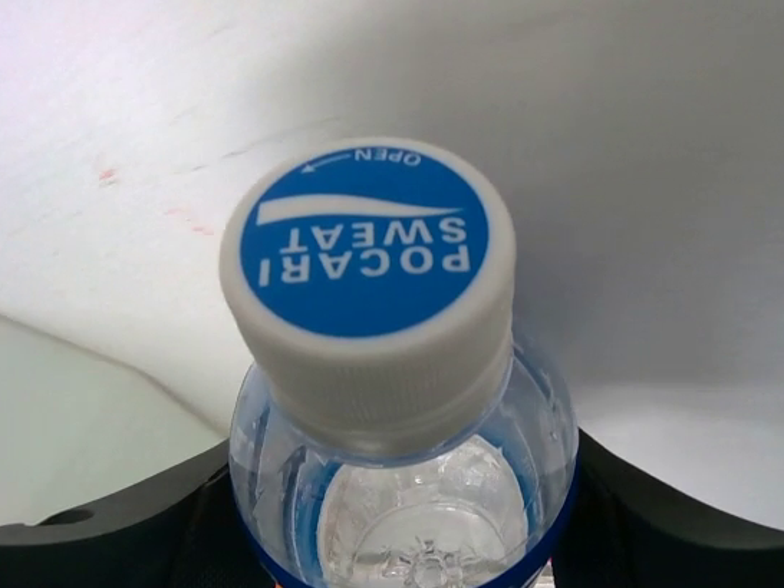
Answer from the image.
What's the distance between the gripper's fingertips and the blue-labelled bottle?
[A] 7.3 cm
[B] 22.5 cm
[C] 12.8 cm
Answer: A
